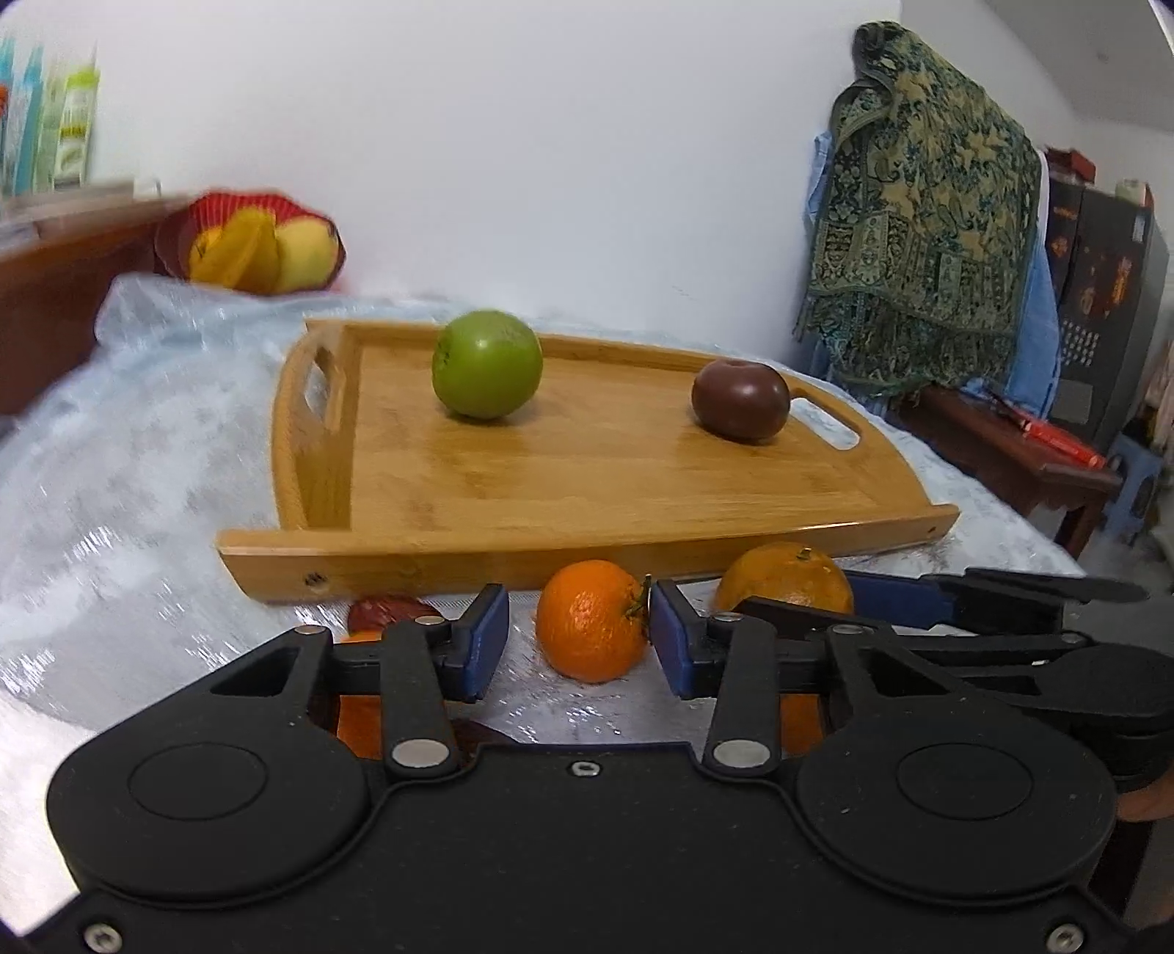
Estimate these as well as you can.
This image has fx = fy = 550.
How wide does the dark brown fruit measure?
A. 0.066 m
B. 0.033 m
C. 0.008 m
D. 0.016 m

A. 0.066 m

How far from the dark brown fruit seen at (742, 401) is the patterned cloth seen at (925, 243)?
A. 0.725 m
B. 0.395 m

A. 0.725 m

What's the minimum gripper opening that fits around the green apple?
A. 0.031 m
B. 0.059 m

B. 0.059 m

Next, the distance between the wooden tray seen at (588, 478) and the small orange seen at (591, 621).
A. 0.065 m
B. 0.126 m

B. 0.126 m

